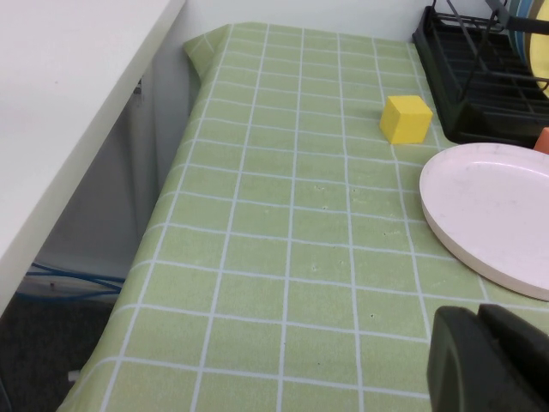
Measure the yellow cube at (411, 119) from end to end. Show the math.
Real size ~ 5.2 cm
Endpoints: (381, 119), (431, 119)
Size in the image = 431 - 381 = 50 px
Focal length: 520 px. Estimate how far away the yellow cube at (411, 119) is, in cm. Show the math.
Depth = focal length * real size / size in the image = 520 * 5.2 / 50 = 54.1 cm
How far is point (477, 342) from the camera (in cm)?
9.2
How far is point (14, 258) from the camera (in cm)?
33.9
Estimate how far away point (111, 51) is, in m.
0.564
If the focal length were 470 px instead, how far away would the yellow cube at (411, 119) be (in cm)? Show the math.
Depth = focal length * real size / size in the image = 470 * 5.2 / 50 = 48.9 cm
